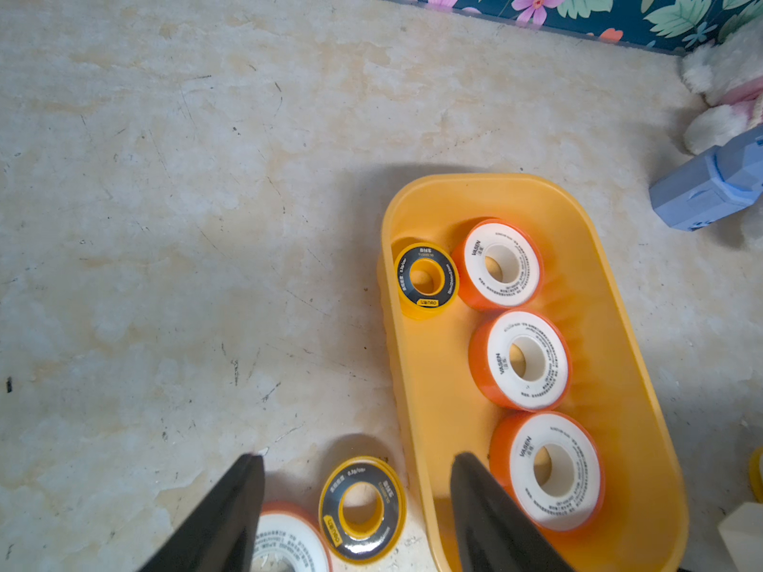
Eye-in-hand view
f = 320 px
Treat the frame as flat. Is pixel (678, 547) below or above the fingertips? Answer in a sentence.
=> In the frame, pixel (678, 547) is below the fingertips.
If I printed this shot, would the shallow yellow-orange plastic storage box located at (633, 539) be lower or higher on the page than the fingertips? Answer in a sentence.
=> The shallow yellow-orange plastic storage box located at (633, 539) is lower in the shot.
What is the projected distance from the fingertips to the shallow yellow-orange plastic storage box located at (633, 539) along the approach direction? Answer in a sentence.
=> For the fingertips to be even with the shallow yellow-orange plastic storage box located at (633, 539), the arm must advance 4.2 centimetres.
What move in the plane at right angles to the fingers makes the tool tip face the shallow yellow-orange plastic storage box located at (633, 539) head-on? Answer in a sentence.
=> To center the shallow yellow-orange plastic storage box located at (633, 539) on the tool axis, the gripper moves 15.8 centimetres to the right and 12.1 centimetres down.
